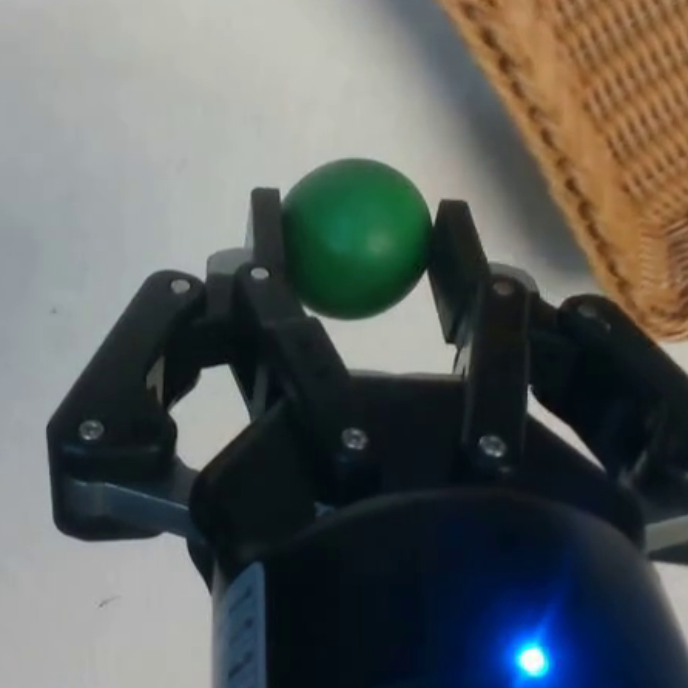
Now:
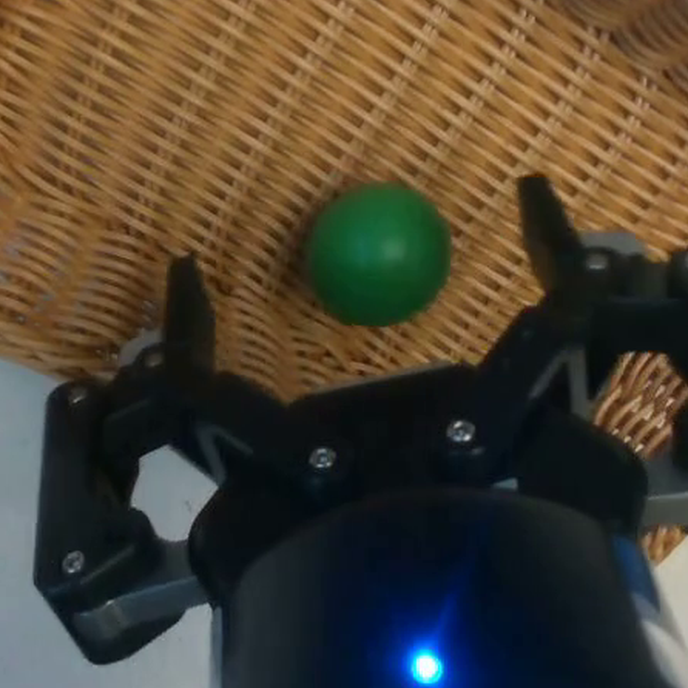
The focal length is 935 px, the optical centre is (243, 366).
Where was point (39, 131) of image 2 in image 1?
out of view
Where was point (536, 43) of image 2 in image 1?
out of view
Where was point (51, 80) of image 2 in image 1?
out of view
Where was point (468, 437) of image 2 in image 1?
moved
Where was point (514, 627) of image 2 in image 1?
on the gripper
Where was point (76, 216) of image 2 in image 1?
out of view
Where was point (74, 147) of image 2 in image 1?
out of view
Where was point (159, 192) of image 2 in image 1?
out of view
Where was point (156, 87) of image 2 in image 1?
out of view
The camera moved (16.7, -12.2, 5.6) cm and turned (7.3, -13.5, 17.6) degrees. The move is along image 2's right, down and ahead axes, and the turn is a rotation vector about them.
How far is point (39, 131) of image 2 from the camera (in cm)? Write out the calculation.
Same point in image 1: out of view, so can't triangulate
Estimated depth ≈ 29.0 cm
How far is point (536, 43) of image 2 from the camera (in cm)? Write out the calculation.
Same point in image 1: out of view, so can't triangulate
Estimated depth ≈ 29.1 cm
